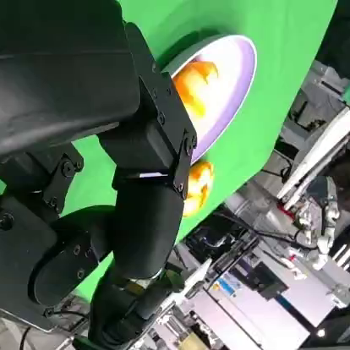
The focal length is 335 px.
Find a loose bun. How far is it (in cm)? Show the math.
Position in the image: (197, 188)
Opposite edges: (195, 214), (203, 160)
Apparent size = √((203 - 195)² + (214 - 160)²) = 55 px
Actual size ≈ 9.5 cm
Depth = focal length × actual size / apparent size = 335 × 9.5 / 55 = 57.9 cm
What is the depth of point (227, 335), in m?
4.494
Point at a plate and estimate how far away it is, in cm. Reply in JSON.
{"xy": [236, 84], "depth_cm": 42.2}
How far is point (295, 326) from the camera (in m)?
4.360
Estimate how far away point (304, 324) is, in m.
4.464
